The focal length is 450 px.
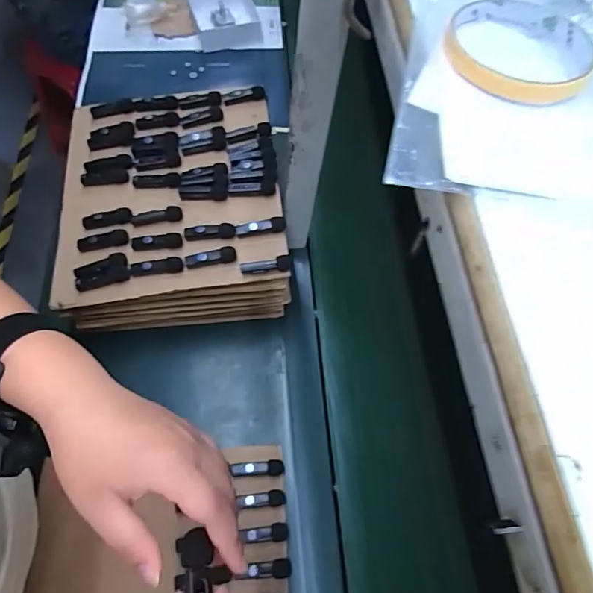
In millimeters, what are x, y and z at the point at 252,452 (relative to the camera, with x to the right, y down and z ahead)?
(-57, 200, 573)

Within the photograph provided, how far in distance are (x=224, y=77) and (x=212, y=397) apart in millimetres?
662

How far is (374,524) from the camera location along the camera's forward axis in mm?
550

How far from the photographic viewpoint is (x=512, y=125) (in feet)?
0.763

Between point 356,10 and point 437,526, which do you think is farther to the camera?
point 437,526

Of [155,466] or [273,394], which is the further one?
[273,394]

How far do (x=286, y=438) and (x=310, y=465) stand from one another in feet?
0.152

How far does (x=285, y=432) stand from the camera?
58.5 cm

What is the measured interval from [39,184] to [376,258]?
1.464 meters

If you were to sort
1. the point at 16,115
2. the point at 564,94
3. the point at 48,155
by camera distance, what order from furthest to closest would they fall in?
the point at 16,115 → the point at 48,155 → the point at 564,94

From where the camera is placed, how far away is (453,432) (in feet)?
1.810

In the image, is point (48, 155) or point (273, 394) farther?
point (48, 155)

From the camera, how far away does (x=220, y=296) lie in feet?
1.904

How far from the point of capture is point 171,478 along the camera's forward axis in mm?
259

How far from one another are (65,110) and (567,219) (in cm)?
186.5

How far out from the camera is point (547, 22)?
0.267 meters

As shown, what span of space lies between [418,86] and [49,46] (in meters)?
1.424

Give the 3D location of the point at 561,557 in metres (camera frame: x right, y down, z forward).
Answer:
(0.088, 0.087, 0.150)

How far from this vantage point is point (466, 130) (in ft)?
0.753

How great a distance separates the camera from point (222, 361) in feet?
2.071

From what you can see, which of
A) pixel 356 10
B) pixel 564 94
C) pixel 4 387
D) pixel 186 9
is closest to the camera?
pixel 564 94

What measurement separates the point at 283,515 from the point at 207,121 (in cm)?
55.2

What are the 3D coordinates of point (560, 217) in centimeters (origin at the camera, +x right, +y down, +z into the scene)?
(12.5, -3.7, 21.2)
